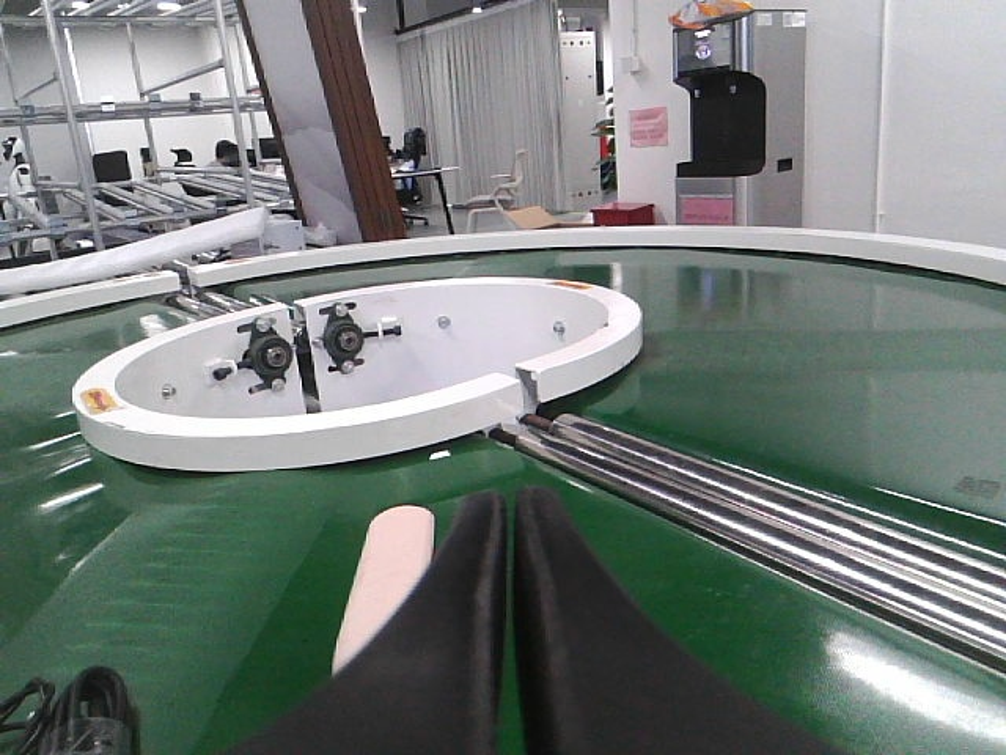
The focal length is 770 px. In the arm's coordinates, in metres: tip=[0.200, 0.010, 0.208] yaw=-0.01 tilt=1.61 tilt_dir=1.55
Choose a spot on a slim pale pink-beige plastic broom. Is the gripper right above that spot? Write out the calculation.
Slim pale pink-beige plastic broom: at (384, 589)
Where the gripper would land: (505, 543)
Error right in the image ≈ -0.065 m
Error up in the image ≈ 0.209 m (measured parallel to the ground, though from here the point appears below the landing spot)
Image right, in the arm's axes = (cos(yaw), sin(yaw)) = (cos(-0.01), sin(-0.01)) = (1.000, -0.010)
Image up, in the arm's axes = (-sin(yaw), cos(yaw)) = (0.010, 1.000)
Move = error right × image right + error up × image up = -0.065 × (1.000, -0.010) + 0.209 × (0.010, 1.000) = (-0.063, 0.210) m
Target = tip + move = (0.200, 0.010) + (-0.063, 0.210) = (0.137, 0.220) m
Length of the move = √((-0.063)² + 0.210²) = 0.219 m
Lined up (within 0.02 m)? 0.219 ≥ 0.02, so no
